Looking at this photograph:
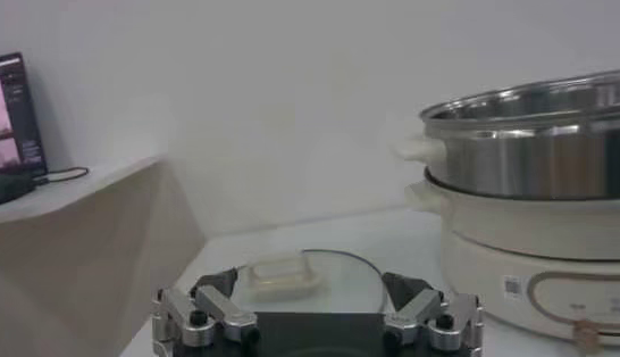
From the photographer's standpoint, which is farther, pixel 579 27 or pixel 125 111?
pixel 125 111

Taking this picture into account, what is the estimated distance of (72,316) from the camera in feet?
3.04

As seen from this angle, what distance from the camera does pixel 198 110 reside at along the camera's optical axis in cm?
77.2

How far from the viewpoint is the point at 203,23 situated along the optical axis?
72.6 cm

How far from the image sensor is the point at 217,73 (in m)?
0.75

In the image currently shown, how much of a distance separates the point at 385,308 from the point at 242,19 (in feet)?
1.88

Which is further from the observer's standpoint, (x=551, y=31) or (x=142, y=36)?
(x=142, y=36)

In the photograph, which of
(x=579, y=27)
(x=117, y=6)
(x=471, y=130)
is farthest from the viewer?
(x=117, y=6)

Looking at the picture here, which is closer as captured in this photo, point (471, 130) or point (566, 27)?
point (471, 130)

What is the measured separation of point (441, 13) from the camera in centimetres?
68.2

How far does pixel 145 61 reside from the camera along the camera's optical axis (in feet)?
2.48

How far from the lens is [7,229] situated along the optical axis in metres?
0.88

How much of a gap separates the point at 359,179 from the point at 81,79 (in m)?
0.63

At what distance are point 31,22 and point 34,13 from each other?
0.068 feet

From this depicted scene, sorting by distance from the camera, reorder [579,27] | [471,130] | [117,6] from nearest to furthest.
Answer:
[471,130] → [579,27] → [117,6]

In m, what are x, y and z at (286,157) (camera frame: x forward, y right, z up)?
(0.781, -0.049, 0.044)

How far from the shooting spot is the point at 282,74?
73.7 cm

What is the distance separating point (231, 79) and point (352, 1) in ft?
0.90

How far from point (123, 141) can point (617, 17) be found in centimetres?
96.4

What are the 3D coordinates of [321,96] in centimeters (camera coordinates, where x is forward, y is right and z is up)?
(74.2, 2.3, 16.2)

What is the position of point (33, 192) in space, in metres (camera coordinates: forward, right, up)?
(0.571, -0.439, -0.022)

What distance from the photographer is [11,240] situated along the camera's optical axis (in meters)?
0.89

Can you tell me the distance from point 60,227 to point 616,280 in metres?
1.02
